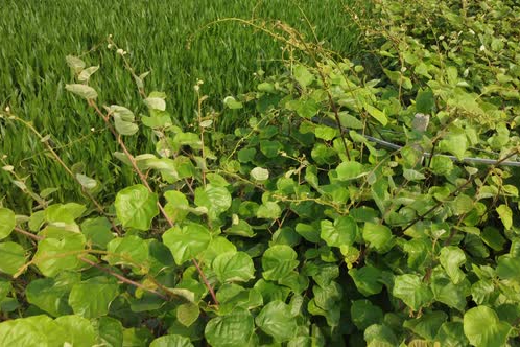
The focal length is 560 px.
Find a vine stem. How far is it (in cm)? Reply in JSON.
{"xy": [146, 185], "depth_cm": 149.4}
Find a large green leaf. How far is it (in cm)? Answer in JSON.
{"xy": [58, 254], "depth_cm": 115.2}
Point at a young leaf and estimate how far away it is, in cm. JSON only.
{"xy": [453, 262], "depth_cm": 142.4}
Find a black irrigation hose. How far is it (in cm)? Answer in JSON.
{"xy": [451, 157], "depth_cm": 185.8}
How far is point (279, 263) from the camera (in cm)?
150.0
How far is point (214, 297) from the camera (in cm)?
133.2
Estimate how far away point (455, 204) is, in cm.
164.3
